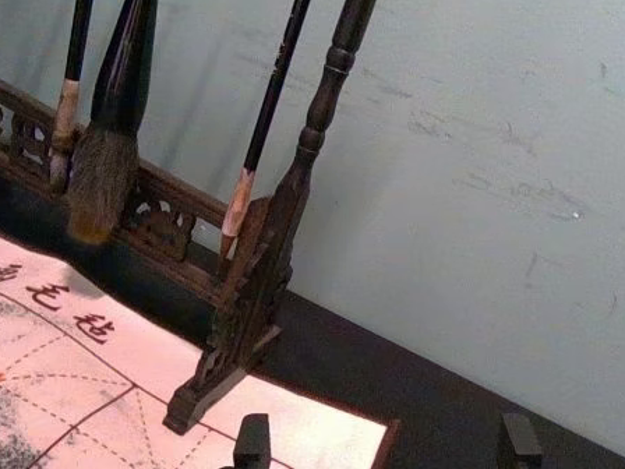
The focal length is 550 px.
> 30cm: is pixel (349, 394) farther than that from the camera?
yes
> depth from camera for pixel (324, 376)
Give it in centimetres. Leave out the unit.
36.5
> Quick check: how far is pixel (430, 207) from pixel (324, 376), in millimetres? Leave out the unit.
141
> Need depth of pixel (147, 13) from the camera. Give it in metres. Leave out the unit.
0.276
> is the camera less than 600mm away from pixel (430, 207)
yes
